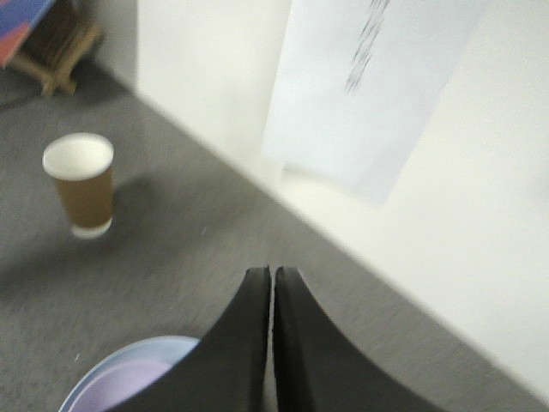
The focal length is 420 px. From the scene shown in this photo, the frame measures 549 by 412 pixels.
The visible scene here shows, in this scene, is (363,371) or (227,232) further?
(227,232)

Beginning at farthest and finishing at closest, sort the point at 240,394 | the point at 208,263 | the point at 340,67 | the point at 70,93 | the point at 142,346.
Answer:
the point at 70,93
the point at 208,263
the point at 340,67
the point at 142,346
the point at 240,394

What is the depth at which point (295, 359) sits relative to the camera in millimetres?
74

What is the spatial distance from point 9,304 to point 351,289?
47.5cm

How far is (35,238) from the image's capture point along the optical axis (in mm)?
631

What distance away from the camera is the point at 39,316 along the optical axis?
0.543m

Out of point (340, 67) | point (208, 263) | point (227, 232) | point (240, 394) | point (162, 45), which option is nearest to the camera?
point (240, 394)

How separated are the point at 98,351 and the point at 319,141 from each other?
1.340ft

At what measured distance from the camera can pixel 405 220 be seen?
25.05 inches

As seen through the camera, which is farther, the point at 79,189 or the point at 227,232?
the point at 227,232

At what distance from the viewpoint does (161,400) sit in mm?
59

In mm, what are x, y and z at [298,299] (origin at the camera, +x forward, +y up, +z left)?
(96, -25, -4)

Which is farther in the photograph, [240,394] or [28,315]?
[28,315]

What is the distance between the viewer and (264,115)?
28.56 inches

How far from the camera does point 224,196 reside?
0.768 m

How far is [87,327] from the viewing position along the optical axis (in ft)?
1.777

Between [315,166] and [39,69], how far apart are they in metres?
0.610

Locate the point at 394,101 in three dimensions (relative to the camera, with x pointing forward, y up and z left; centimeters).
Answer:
(54.9, 11.5, -14.8)

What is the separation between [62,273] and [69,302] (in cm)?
5.2

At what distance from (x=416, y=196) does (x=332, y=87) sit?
194 mm

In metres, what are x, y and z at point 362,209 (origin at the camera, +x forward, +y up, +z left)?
(0.677, -0.029, -0.133)

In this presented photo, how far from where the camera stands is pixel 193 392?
0.202 ft

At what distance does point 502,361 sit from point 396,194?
0.285 m
